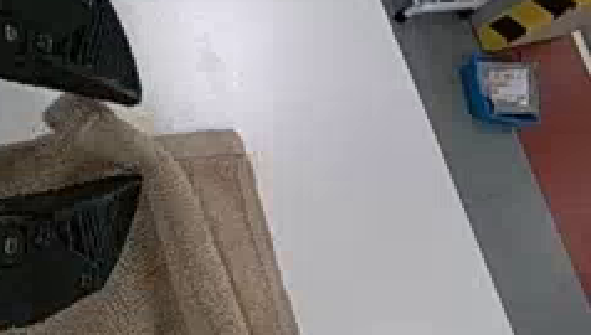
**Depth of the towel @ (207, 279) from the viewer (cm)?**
22.5 centimeters

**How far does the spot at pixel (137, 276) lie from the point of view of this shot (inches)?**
8.8 inches

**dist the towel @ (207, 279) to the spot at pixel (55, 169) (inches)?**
2.9 inches

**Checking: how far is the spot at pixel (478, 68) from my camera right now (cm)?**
179.9 centimeters

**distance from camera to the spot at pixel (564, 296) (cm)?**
184.2 centimeters

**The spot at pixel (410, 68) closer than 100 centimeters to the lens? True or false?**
false

